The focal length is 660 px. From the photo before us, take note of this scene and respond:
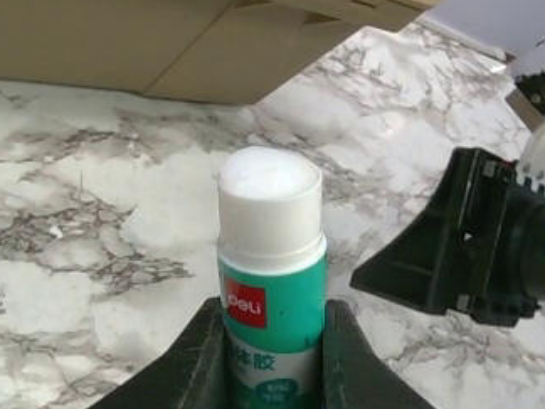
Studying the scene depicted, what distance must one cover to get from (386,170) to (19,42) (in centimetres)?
35.8

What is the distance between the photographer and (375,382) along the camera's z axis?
9.5 cm

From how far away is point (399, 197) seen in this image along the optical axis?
24.46 inches

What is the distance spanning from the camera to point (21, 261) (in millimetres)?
374

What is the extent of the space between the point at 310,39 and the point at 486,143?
1.331ft

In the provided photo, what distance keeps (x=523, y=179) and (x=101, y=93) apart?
27.9cm

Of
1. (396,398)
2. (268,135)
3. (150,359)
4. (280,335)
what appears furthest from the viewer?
(268,135)

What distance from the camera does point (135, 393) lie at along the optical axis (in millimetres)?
92

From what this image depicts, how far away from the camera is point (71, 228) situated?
1.317 ft

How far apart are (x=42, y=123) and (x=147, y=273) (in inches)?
4.43

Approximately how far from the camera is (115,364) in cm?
38.3

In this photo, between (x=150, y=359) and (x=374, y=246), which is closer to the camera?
(x=150, y=359)

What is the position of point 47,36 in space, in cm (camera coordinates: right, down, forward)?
(-12.2, -9.1, 36.9)

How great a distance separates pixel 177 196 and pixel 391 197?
234 mm

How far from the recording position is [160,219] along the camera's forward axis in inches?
17.43

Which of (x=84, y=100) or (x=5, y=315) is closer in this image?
(x=5, y=315)

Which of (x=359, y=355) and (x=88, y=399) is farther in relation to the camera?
(x=88, y=399)

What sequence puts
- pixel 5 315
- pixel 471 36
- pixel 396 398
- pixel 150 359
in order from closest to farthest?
pixel 396 398
pixel 5 315
pixel 150 359
pixel 471 36

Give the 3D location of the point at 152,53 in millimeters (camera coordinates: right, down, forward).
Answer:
(-73, -93, 414)

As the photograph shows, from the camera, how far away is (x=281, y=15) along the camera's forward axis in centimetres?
40.2

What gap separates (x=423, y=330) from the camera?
22.31 inches

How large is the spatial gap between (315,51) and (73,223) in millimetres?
199

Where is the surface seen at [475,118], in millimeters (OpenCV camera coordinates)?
(243, -102, 781)
